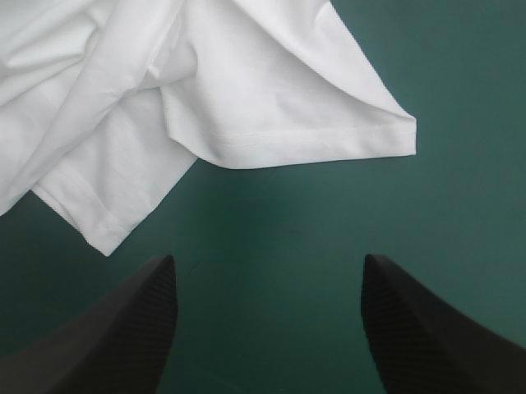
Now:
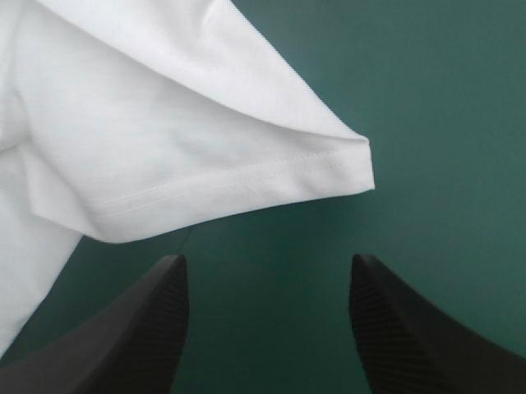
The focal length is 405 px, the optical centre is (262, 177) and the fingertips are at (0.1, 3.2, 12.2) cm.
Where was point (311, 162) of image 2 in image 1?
[373, 131]
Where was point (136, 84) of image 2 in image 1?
[261, 56]
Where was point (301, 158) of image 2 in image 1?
[366, 127]
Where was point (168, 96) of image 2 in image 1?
[278, 69]
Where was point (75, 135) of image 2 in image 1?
[220, 82]
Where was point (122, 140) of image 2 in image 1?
[249, 93]
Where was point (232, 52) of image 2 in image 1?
[332, 44]
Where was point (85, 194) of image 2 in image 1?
[221, 126]
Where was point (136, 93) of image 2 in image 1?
[258, 63]
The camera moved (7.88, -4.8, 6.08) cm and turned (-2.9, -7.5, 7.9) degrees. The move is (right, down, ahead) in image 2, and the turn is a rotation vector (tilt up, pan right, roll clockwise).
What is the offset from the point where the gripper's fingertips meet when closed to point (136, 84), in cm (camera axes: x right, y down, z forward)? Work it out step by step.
In image 1: (261, 56)
Lens distortion: small
Without the rotation = (261, 56) rotated by (2.9, 7.5, -7.9) degrees = (296, 30)
Parallax in x = 296 − 136 = 160 px
Pixels from centre = 296 − 262 = 34 px
Depth = (focal length × move right − pixels from centre × move ahead) ÷ parallax = (405 × 7.88 − 34 × 6.08) ÷ 160 = (3191.4 − 206.72) ÷ 160 = 2984.68 ÷ 160 = 18.7 cm
Right of the camera = (x − centre x) × depth ÷ focal length = (136 − 262) × 18.7 ÷ 405 = -5.8 cm
Down from the camera = (y − centre y) × depth ÷ focal length = (84 − 177) × 18.7 ÷ 405 = -4.3 cm
Offset = (right, down, depth) − fingertips = (-5.8, -4.3, 18.7) − (0.1, 3.2, 12.2) = (-5.9, -7.5, 6.5) cm
If I closed now, would that point be between the fingertips? no
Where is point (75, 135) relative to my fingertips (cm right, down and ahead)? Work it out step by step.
In image 1: (220, 82)
Lens distortion: small
Without the rotation = (220, 82) rotated by (2.9, 7.5, -7.9) degrees = (259, 64)
Parallax in x = 259 − 75 = 184 px
Pixels from centre = 259 − 262 = -3 px
Depth = (focal length × move right − pixels from centre × move ahead) ÷ parallax = (405 × 7.88 − (-3) × 6.08) ÷ 184 = (3191.4 − (-18.24)) ÷ 184 = 3209.64 ÷ 184 = 17.4 cm
Right of the camera = (x − centre x) × depth ÷ focal length = (75 − 262) × 17.4 ÷ 405 = -8.0 cm
Down from the camera = (y − centre y) × depth ÷ focal length = (135 − 177) × 17.4 ÷ 405 = -1.8 cm
Offset = (right, down, depth) − fingertips = (-8.0, -1.8, 17.4) − (0.1, 3.2, 12.2) = (-8.1, -5.0, 5.2) cm
If I closed now, would that point be between the fingertips? no
